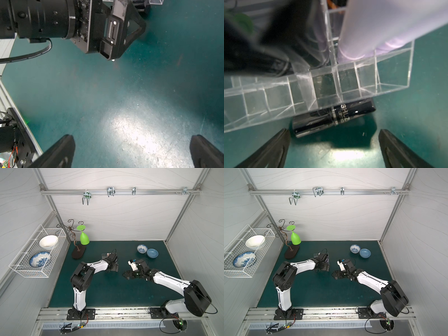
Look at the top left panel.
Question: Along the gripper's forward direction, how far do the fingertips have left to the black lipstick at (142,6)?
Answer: ~17.0 cm

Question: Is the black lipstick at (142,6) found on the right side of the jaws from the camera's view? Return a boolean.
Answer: true

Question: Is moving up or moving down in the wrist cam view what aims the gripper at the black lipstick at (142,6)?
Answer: up

